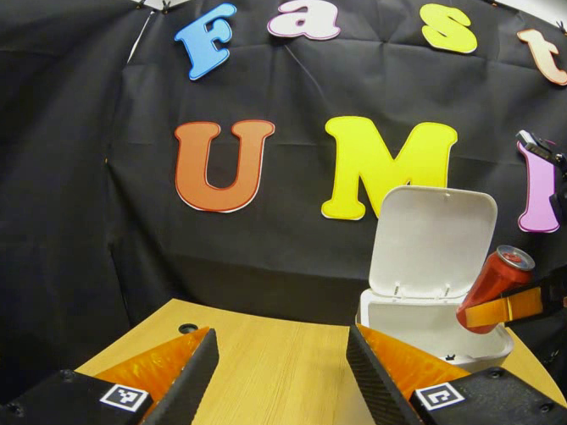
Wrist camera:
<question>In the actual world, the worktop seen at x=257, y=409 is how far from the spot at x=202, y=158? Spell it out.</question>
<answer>sixty-seven centimetres</answer>
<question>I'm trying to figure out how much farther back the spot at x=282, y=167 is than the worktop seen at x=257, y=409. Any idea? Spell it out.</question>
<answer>thirty-two centimetres</answer>
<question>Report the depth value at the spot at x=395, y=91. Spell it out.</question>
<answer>sixty centimetres</answer>
